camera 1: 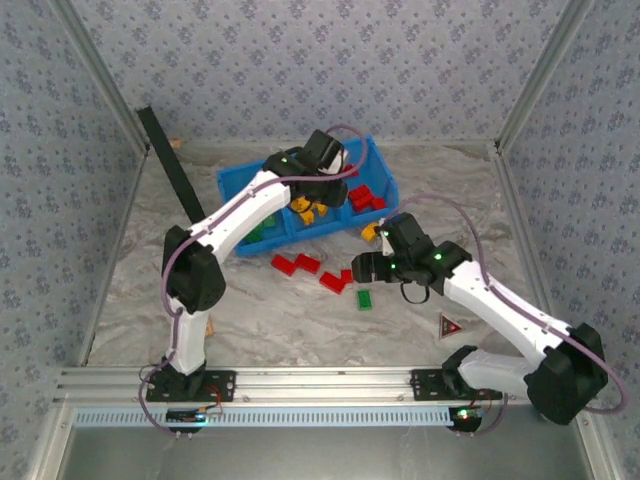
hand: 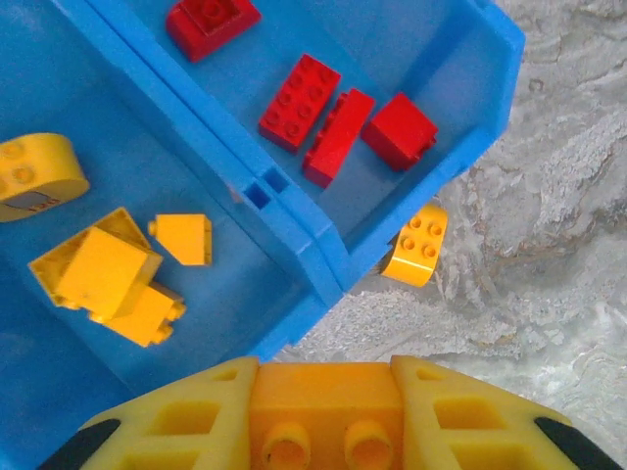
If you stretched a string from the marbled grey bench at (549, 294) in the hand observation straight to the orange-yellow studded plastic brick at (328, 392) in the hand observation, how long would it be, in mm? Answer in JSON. {"answer_mm": 288}
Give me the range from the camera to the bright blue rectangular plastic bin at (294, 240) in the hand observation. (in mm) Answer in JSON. {"answer_mm": 166}
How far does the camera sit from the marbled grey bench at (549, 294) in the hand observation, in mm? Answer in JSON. {"answer_mm": 301}
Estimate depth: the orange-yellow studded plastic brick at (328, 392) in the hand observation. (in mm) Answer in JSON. {"answer_mm": 76}
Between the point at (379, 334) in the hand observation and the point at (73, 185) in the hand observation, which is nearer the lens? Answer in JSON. {"answer": "point at (73, 185) in the hand observation"}
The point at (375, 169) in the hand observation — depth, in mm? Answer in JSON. {"answer_mm": 291}
